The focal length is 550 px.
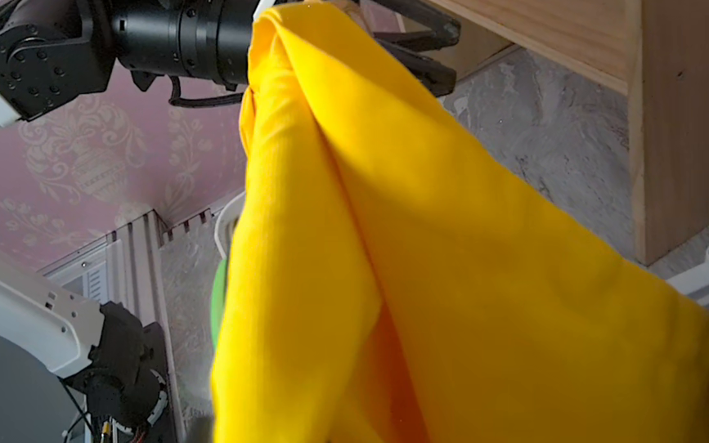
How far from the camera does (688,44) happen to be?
473 mm

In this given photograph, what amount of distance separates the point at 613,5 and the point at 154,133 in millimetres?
606

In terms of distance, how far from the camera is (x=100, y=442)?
649 millimetres

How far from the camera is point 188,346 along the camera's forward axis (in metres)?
0.714

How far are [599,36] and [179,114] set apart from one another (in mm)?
551

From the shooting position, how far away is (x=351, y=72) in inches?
4.59

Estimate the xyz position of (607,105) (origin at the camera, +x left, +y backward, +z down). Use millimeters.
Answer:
(-314, -771, -146)

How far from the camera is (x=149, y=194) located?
0.868m

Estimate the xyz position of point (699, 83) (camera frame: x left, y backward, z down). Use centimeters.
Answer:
(-27.7, -50.8, -11.1)

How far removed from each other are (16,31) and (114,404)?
1.437 ft

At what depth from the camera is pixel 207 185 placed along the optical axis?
2.960 ft

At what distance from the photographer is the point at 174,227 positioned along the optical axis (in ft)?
2.878

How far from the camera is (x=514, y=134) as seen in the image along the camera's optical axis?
78.3 cm

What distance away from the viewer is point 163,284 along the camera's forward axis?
0.786 metres

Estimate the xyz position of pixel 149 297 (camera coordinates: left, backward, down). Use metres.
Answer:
(0.299, -0.778, 0.102)
